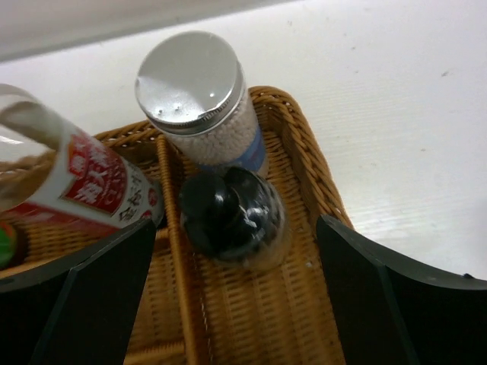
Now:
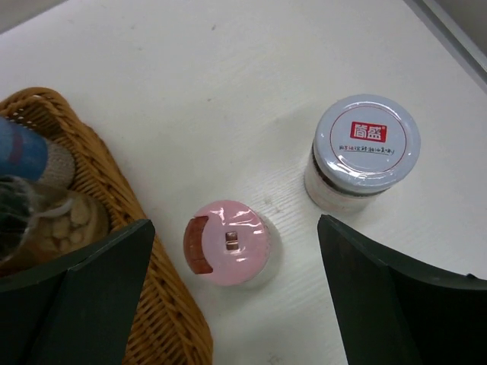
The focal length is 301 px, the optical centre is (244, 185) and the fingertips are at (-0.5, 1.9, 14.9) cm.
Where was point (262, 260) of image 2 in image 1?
out of view
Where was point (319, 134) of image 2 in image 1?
out of view
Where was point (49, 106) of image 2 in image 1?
[284, 111]
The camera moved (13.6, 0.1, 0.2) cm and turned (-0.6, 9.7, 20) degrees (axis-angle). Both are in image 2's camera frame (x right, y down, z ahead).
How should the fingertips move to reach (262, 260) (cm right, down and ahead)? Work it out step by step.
Match in image 1: out of view, so can't triangulate
Depth by eye: about 16.3 cm
Right of the camera = (x - centre x) * depth / focal length = (262 - 244) * 16.3 / 301 = 1.0 cm
Down from the camera = (y - centre y) * depth / focal length = (260 - 185) * 16.3 / 301 = 4.1 cm
From the fingertips = (right, down, depth) - fingertips = (1.0, 4.1, 16.3) - (-0.5, 1.9, 14.9) = (1.5, 2.2, 1.4) cm
Between the fingers? no
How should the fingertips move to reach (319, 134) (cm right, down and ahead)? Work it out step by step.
Match in image 1: out of view, so can't triangulate
Depth by eye: about 18.5 cm
Right of the camera = (x - centre x) * depth / focal length = (319 - 244) * 18.5 / 301 = 4.6 cm
Down from the camera = (y - centre y) * depth / focal length = (134 - 185) * 18.5 / 301 = -3.1 cm
From the fingertips = (right, down, depth) - fingertips = (4.6, -3.1, 18.5) - (-0.5, 1.9, 14.9) = (5.1, -5.0, 3.6) cm
Between the fingers? no
